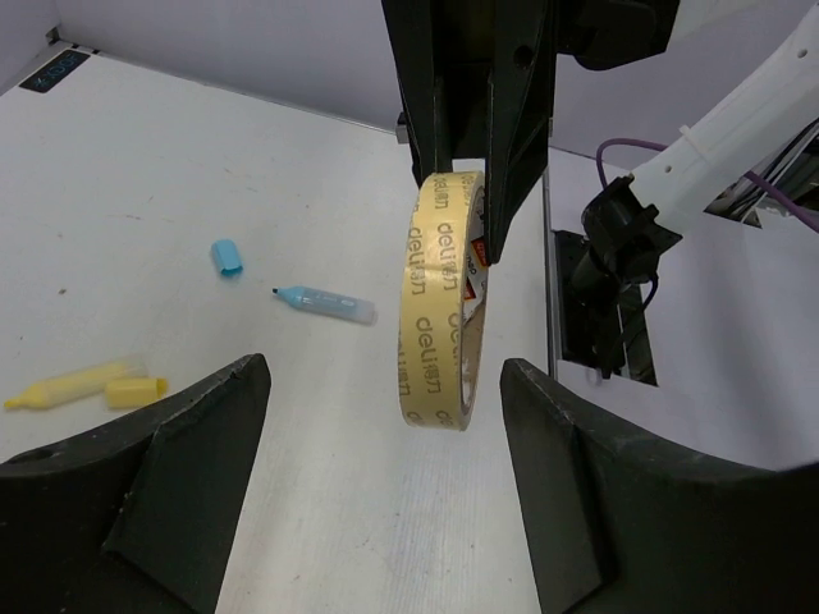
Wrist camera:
The TCP must translate sideways to align with the blue cap at (225, 255), by 17.5 cm left.
The gripper's remaining advance to be level with the yellow marker at (137, 390) is 12.5 cm.
To grasp the blue marker at (305, 299), the jaws have to slide left.
Measured sideways from the fingers, the position of the yellow marker at (137, 390) is 21.0 cm left.
